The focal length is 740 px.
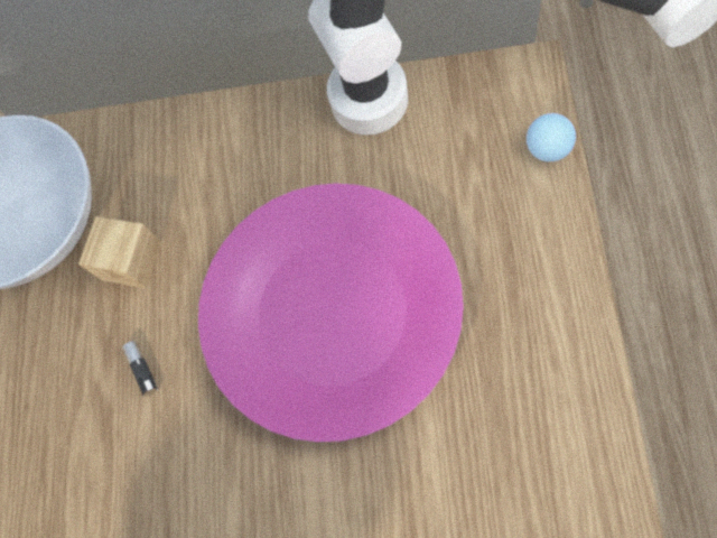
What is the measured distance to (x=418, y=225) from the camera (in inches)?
25.87

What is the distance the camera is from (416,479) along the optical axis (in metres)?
0.61

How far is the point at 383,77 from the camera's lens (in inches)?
26.45

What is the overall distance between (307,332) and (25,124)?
0.34m

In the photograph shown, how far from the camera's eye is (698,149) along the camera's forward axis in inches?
59.75

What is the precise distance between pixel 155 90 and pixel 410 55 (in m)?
0.33

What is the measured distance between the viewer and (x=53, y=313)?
700mm

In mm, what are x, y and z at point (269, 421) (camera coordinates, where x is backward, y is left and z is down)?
(-615, 74, 127)

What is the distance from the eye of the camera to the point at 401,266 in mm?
662

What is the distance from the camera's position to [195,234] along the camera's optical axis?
70.8 centimetres

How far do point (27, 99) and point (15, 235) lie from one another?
0.31m

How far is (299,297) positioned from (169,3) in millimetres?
381

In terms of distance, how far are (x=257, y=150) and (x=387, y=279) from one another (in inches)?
7.49

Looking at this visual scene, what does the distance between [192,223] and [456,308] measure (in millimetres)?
269

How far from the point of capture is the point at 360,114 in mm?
688

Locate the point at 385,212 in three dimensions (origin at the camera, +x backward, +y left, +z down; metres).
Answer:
(-0.669, -0.025, -0.051)

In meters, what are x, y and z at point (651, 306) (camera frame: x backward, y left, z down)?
(-1.424, -0.563, 0.072)

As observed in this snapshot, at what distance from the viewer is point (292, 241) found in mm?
684
